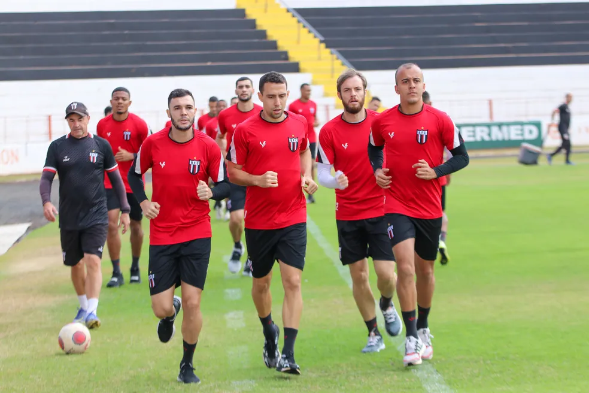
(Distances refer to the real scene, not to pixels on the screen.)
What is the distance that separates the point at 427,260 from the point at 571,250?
839cm

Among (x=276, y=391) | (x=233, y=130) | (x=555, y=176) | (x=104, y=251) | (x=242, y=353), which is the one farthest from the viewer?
(x=555, y=176)

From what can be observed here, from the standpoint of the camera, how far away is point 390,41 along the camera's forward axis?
227 ft

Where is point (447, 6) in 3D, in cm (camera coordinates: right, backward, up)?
(771, -7629, 958)

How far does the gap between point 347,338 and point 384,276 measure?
0.64 m

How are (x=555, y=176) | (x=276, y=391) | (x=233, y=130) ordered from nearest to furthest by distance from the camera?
(x=276, y=391)
(x=233, y=130)
(x=555, y=176)

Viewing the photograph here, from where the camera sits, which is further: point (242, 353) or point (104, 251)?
point (104, 251)

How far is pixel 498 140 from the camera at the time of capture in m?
57.9

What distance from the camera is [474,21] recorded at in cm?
7410

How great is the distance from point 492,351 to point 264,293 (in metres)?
1.84

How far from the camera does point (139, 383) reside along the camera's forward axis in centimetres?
1088

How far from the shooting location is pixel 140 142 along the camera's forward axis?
716 inches

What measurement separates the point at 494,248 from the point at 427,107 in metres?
9.22

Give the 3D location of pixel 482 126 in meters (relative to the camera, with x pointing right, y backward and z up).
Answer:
(7.18, -57.93, 2.69)

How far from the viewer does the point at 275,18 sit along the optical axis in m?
71.8

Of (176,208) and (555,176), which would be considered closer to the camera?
(176,208)

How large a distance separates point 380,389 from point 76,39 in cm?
5807

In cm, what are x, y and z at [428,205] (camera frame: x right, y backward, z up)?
(105, -1185, -7)

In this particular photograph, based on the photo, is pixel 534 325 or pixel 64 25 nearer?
pixel 534 325

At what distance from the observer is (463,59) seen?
224 feet

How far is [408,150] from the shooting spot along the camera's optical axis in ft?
38.5

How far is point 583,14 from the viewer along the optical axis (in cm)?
7617

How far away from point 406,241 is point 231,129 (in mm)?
8150
